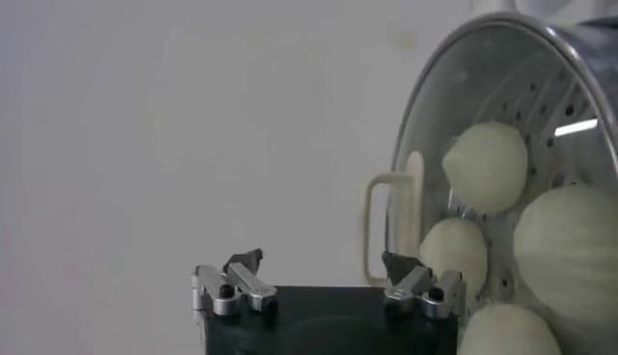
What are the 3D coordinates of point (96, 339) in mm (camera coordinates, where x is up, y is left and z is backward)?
(-278, 372, -545)

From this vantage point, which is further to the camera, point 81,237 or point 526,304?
point 81,237

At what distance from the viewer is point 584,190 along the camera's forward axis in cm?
17.4

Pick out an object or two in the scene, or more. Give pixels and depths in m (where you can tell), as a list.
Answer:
- baozi [487, 167]: 0.254 m
- handle [368, 229]

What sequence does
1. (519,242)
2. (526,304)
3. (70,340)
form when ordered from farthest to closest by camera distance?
(70,340)
(526,304)
(519,242)

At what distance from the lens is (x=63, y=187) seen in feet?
1.80

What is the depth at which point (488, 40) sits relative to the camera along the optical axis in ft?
0.76

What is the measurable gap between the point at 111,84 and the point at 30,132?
160 millimetres

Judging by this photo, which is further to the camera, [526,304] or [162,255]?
[162,255]

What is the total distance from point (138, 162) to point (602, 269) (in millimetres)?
616

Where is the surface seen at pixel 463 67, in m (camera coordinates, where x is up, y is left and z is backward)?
(0.094, -0.129, -0.265)

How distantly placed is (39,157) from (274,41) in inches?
18.29

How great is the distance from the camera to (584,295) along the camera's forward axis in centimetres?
15.9

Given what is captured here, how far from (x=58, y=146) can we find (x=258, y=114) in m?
0.35

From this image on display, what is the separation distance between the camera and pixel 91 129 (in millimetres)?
564

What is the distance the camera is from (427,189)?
0.36 meters

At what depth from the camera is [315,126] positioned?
595 mm

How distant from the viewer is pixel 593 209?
0.523 ft
